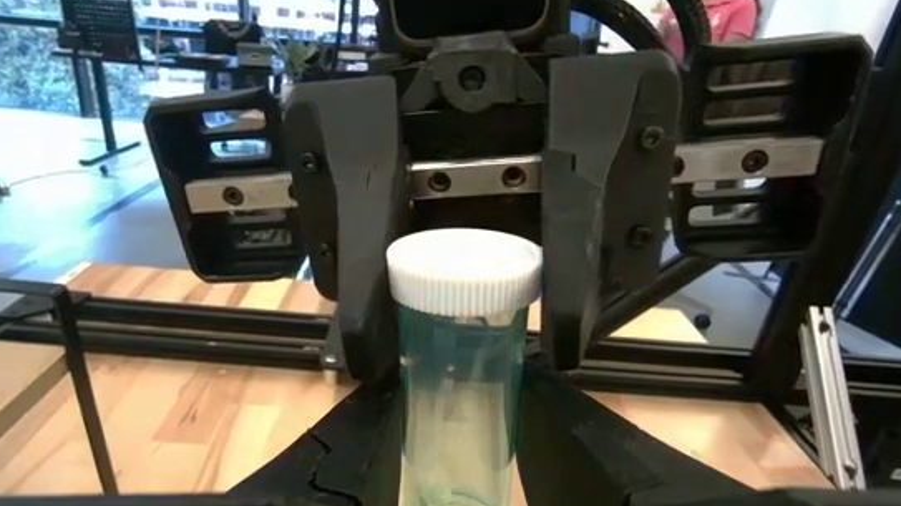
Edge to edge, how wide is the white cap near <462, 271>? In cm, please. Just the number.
2.5
